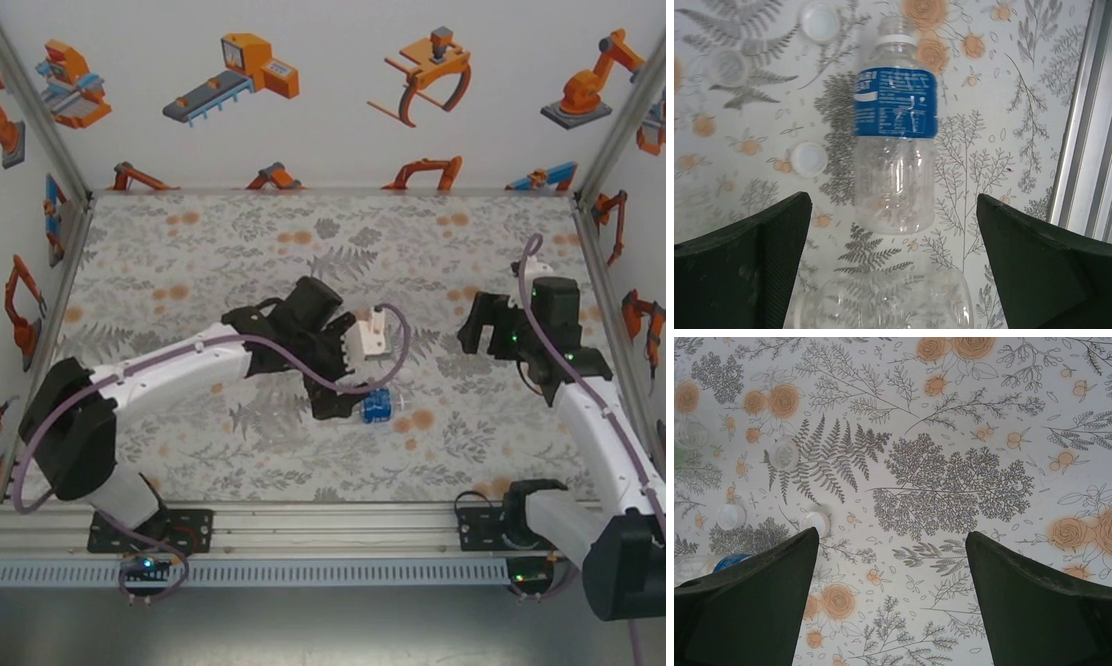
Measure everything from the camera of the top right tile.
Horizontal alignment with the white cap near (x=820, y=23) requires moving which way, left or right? Left.
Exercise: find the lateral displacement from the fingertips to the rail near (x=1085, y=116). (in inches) Right by 7.1 inches.
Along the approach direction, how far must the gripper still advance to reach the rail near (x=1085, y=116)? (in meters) About 0.117 meters.
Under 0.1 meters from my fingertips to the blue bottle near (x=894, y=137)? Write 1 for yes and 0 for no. 1
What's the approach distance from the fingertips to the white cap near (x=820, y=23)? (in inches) About 6.2 inches.
